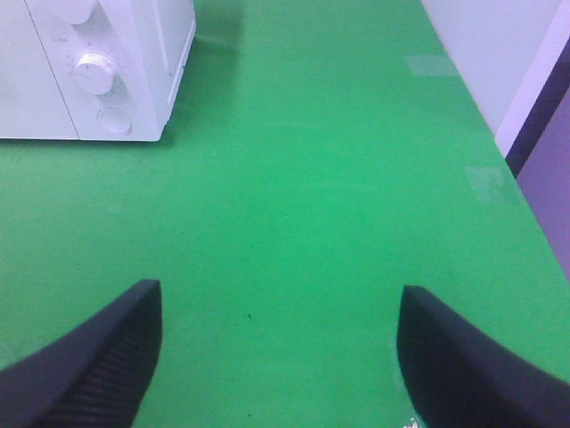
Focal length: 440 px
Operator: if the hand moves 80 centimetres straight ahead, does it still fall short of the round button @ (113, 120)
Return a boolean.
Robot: false
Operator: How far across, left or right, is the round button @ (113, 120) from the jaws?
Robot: 17.9 centimetres left
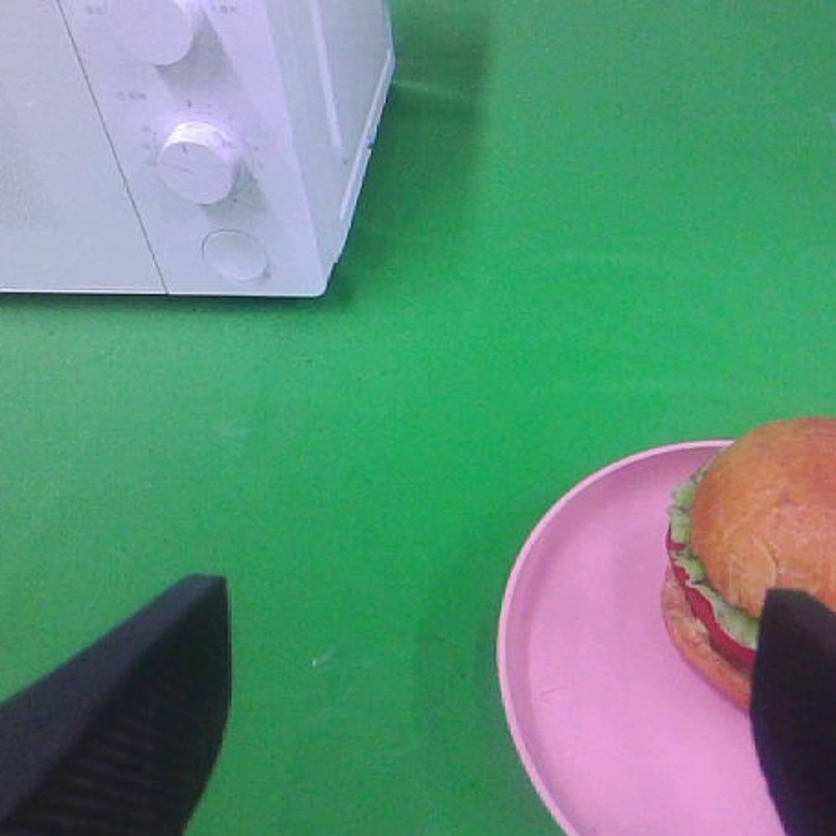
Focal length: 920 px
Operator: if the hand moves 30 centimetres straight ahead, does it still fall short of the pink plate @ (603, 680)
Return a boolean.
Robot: false
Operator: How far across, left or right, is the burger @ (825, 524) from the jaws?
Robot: 11.3 centimetres right
